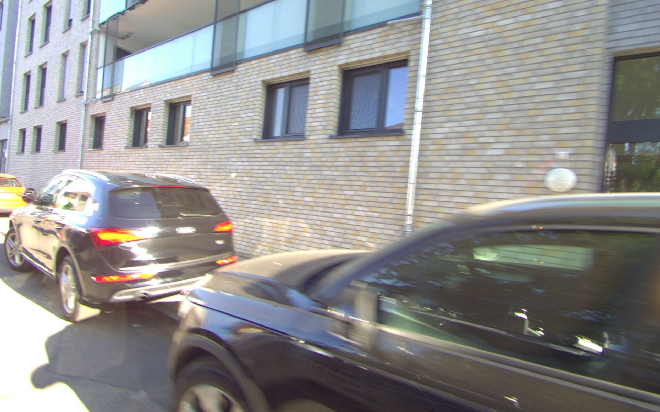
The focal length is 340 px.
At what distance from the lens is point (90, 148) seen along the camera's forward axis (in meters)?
12.8

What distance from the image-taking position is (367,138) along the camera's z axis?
5671 millimetres

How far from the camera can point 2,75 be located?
21.1 metres

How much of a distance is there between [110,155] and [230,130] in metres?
6.26

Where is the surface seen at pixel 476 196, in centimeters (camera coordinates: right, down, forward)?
(199, -24, 466)

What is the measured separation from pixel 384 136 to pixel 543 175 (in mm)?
2295

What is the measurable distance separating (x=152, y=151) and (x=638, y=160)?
36.1ft

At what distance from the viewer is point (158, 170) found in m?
9.61

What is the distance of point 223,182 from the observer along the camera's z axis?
25.9 ft

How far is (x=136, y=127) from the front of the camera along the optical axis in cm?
1099

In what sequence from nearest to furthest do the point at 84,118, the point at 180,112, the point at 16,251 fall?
the point at 16,251
the point at 180,112
the point at 84,118

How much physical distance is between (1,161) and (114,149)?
16.9 m

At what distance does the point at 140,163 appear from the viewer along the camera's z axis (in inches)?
403

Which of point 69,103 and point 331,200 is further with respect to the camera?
point 69,103

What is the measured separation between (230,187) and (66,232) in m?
4.14

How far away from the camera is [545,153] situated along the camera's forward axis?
421 cm

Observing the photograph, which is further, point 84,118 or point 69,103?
point 69,103

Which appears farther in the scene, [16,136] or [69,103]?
[16,136]

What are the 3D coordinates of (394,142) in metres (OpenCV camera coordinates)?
(1.01, -1.11, 5.40)

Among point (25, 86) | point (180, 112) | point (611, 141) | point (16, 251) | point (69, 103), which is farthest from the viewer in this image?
point (25, 86)

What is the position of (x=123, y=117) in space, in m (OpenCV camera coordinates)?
(-6.73, -3.06, 11.00)

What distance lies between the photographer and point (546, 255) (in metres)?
1.07

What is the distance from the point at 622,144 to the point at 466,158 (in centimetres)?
169
